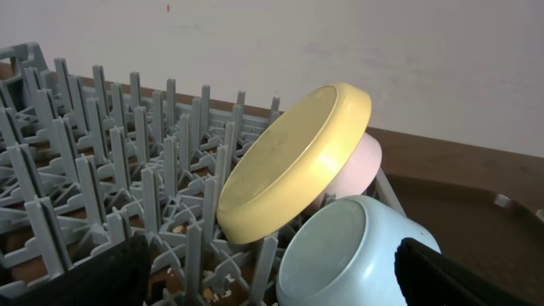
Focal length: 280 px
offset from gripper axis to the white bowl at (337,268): right 3.6 centimetres, down 5.4 centimetres
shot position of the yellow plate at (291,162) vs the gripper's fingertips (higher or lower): higher
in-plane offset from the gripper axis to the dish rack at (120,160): left 16.1 centimetres, down 6.1 centimetres
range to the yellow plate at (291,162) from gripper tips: 9.9 centimetres
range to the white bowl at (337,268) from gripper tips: 7.7 centimetres
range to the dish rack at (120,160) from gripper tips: 25.2 centimetres
